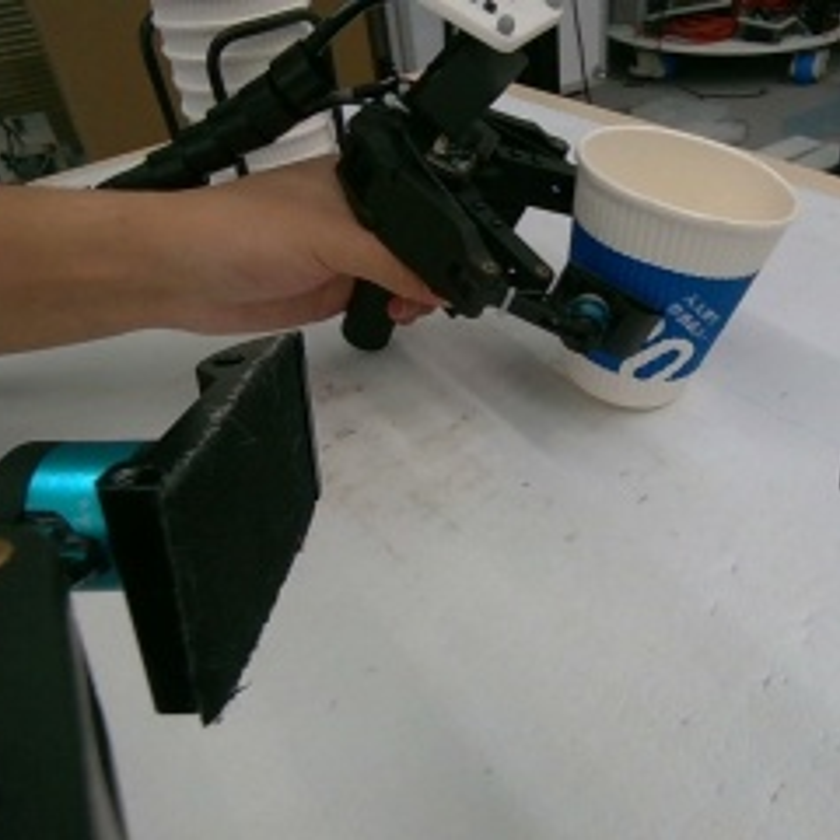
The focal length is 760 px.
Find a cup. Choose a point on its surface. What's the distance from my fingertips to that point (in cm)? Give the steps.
Where the fingertips would meet: pixel (582, 463), depth ≈ 11.2 cm
Cup: pixel (687, 236), depth ≈ 25.7 cm
Forward = object depth - fingertip depth = 25.7 - 11.2 = 14.5 cm
Right of the fingertips ≈ 4.7 cm
Down from the fingertips ≈ -6.8 cm
Distance = √(forward² + right² + down²) = √(14.5² + 4.7² + (-6.8)²) = 16.7 cm
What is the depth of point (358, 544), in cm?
27.2
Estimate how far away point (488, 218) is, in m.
0.27
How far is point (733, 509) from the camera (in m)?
0.27
